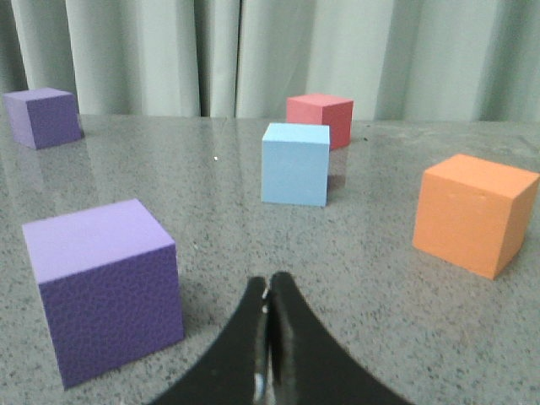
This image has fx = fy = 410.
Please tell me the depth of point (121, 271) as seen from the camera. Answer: Depth: 8 in.
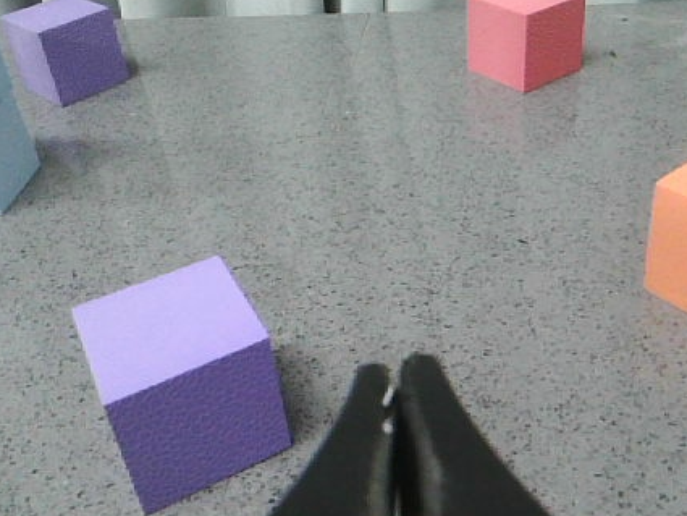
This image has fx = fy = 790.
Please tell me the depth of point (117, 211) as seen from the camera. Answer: Depth: 19 in.
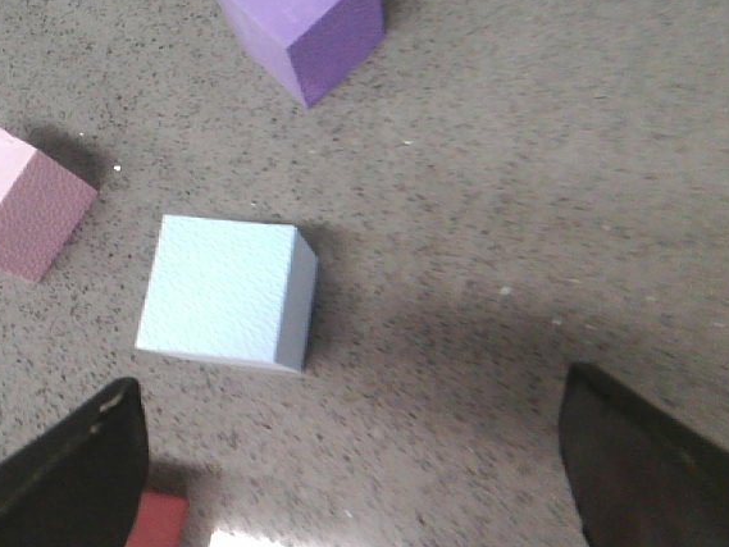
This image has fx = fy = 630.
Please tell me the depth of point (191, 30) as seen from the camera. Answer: Depth: 14 in.
